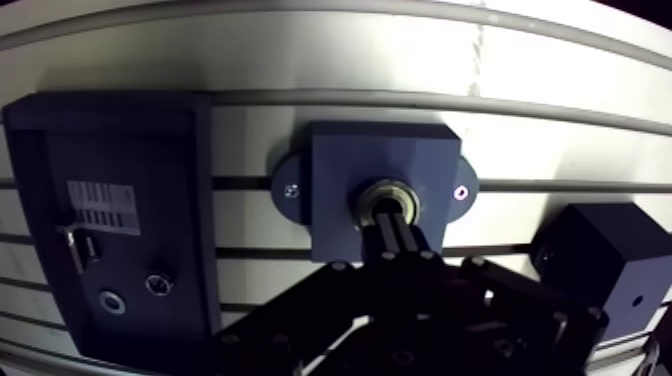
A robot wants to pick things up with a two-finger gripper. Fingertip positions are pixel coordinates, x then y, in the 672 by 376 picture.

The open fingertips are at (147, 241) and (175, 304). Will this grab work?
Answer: Yes

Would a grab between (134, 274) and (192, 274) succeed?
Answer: Yes

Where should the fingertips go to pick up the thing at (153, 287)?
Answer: [[136, 262], [188, 286]]

